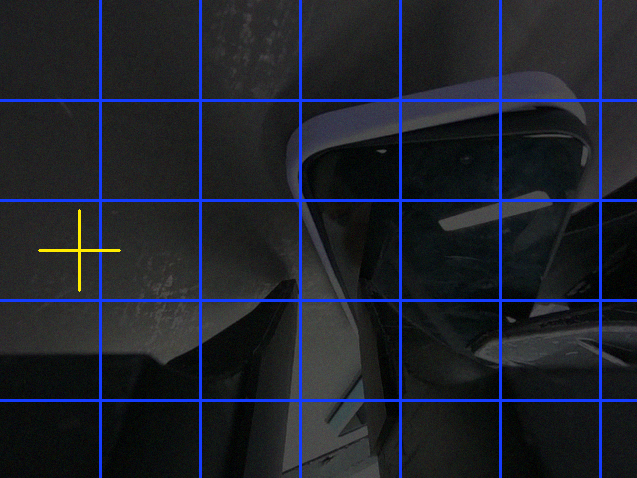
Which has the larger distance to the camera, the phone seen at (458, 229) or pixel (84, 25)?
the phone seen at (458, 229)
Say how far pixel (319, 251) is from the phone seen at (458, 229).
1.8 in
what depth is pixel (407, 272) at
5.3 in
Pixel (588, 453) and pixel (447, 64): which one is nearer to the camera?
pixel (588, 453)
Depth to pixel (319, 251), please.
5.4 in
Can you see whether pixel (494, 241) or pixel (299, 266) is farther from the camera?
pixel (299, 266)
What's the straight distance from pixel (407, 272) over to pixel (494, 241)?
1.2 in
